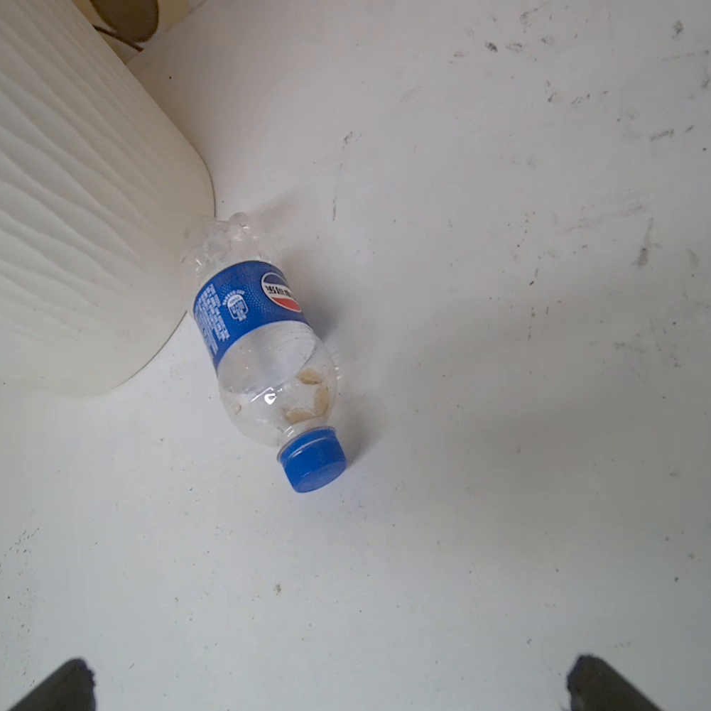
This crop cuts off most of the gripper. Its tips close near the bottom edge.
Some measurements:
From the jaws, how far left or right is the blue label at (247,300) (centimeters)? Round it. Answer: I'd say 4cm left.
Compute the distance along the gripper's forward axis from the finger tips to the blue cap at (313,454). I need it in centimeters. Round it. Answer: About 13cm, forward only.
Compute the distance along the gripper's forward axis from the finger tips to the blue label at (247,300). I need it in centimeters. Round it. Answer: I'd say 18cm.
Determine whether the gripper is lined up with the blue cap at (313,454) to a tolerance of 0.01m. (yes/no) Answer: no
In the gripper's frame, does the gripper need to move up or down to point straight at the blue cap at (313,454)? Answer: Shift down.
